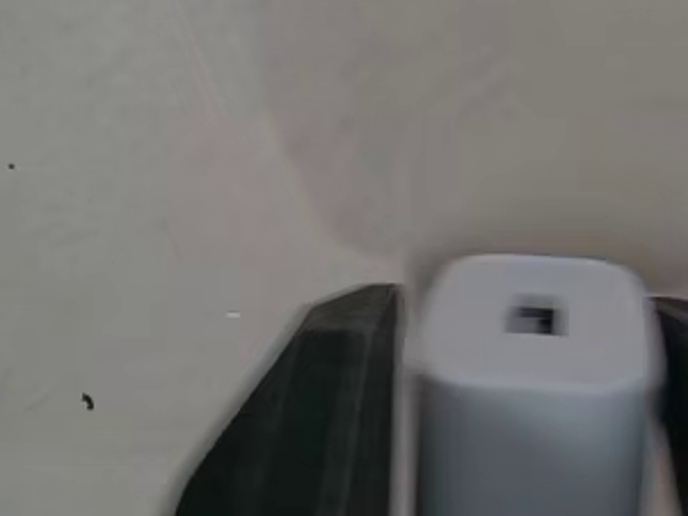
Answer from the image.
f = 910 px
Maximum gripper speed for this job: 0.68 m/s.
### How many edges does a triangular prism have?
Nine

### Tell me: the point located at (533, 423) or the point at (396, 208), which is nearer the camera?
The point located at (533, 423).

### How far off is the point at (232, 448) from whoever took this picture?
~2.8 inches.

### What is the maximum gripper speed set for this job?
0.68 m/s

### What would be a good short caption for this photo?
Pale rounded block above a light surface

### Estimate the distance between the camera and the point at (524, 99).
~4.1 inches.

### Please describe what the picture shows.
A blurry, pale grey block with a small dark opening sits between black parts at the lower right, in front of a plain light surface with a few tiny specks.

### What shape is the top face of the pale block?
A square with rounded corners

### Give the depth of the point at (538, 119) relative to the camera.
~4.1 inches.

